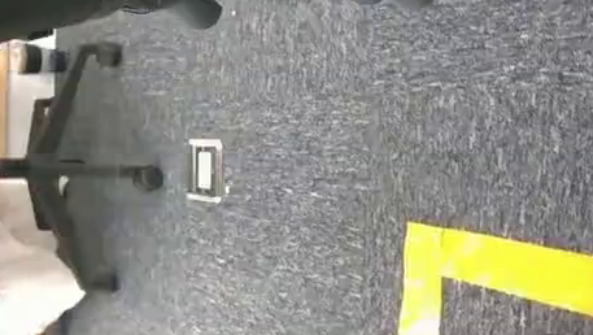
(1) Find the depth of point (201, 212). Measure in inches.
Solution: About 36.2in.
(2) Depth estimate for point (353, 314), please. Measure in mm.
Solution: About 688mm.
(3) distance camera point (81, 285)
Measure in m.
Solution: About 1.179m.
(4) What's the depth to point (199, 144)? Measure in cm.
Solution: About 92.4cm.
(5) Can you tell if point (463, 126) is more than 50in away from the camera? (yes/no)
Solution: No.
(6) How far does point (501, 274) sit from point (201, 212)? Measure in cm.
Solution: About 51.8cm.
